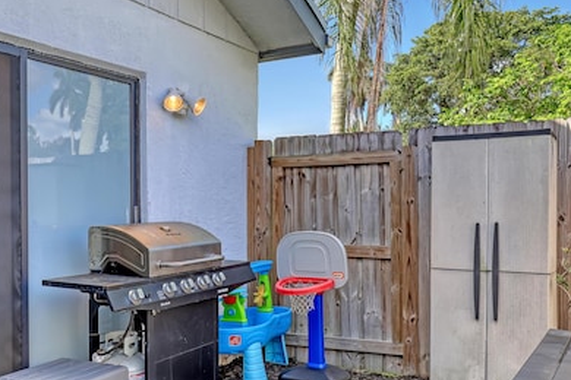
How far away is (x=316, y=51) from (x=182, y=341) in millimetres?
3026

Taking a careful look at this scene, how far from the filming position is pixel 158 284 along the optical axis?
3.11 meters

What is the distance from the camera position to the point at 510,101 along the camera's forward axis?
14.2 m

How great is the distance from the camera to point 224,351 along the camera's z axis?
414 cm

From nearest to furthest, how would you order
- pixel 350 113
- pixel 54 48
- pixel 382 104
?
pixel 54 48
pixel 350 113
pixel 382 104

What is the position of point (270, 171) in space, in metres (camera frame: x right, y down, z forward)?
(-0.15, -0.17, 5.22)

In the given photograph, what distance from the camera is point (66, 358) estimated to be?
3.29m

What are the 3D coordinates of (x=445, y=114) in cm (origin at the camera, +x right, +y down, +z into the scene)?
(458, -215, 1670)

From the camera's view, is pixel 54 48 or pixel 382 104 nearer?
pixel 54 48

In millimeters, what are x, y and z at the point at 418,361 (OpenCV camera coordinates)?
(1060, 1385, 4588)

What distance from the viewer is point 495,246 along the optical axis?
387 cm

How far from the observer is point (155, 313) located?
3.18m

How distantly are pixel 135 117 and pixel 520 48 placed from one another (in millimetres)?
17666

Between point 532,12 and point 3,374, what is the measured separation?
66.2 ft

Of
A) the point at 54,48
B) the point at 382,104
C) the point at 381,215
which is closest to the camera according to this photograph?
the point at 54,48

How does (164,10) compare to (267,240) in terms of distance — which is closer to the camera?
(164,10)

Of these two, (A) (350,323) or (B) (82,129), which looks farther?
(A) (350,323)

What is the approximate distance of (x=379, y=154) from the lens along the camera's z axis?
15.6 feet

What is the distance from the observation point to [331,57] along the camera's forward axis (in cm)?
986

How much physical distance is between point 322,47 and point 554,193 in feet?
7.69

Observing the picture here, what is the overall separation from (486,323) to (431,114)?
56.4 ft

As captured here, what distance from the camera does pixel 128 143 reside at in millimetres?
3998

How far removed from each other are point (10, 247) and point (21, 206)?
0.79 feet
